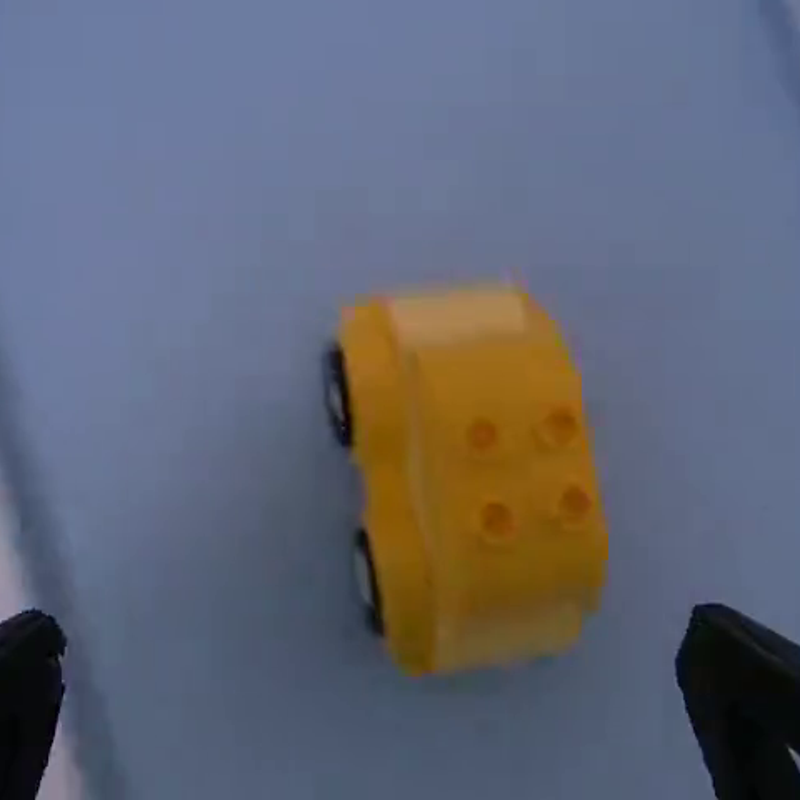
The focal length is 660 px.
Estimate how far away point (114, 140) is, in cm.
17.8
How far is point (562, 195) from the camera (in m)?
0.20
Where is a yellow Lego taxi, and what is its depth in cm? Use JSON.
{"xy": [455, 404], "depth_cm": 12.7}
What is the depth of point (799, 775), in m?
0.08
